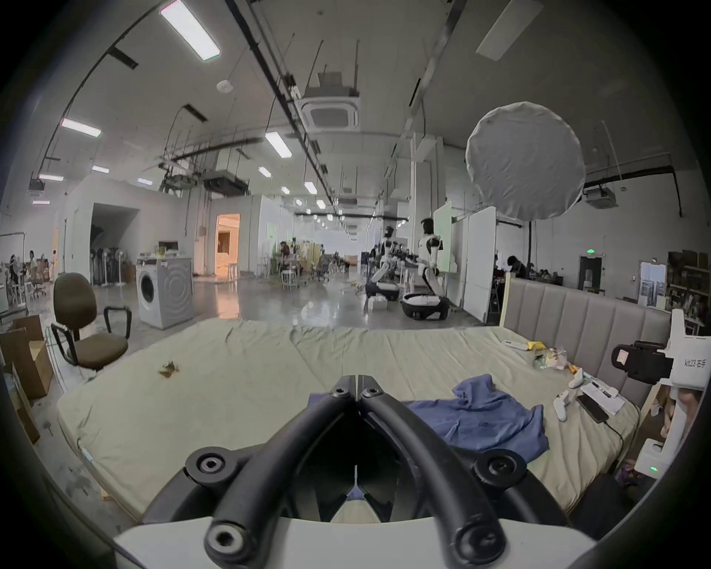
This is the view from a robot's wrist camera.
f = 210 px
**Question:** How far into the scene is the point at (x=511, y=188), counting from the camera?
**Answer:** The point at (x=511, y=188) sits about 1063 mm away.

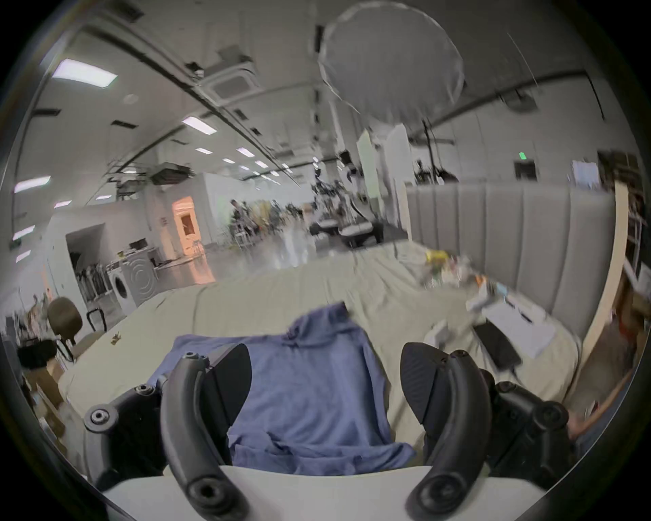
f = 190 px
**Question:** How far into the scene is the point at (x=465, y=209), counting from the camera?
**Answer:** The point at (x=465, y=209) sits about 618 mm away.

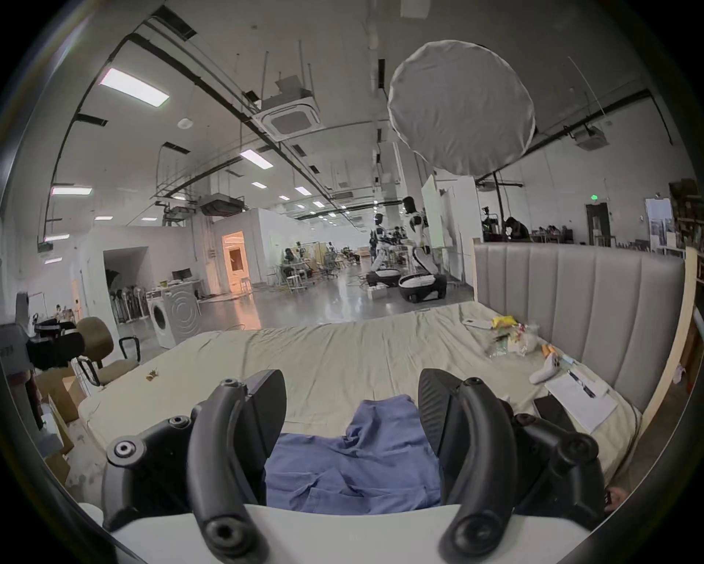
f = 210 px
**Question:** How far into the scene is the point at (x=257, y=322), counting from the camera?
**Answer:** The point at (x=257, y=322) sits about 3309 mm away.

